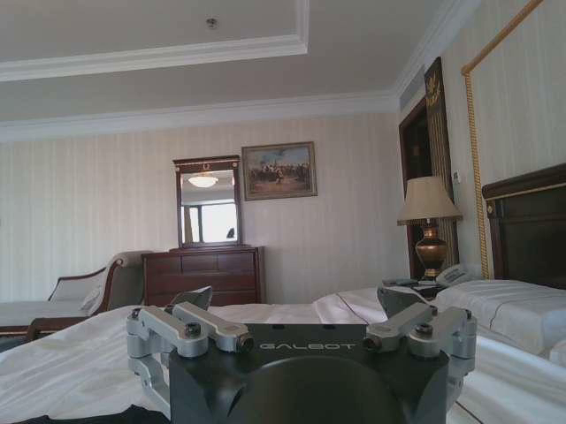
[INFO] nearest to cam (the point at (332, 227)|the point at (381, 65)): The point at (381, 65)
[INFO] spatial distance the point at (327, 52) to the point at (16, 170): 12 ft
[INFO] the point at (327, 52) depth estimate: 9 ft
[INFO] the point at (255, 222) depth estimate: 12 ft
